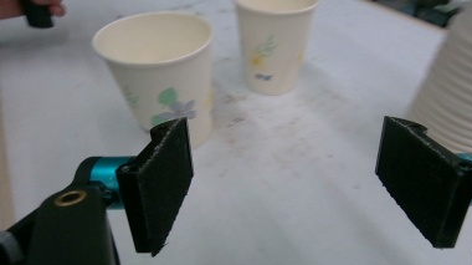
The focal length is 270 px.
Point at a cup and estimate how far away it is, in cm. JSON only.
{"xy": [152, 46], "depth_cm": 19.1}
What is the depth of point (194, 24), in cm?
18.7
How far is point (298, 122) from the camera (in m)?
0.233
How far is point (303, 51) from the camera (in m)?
0.242
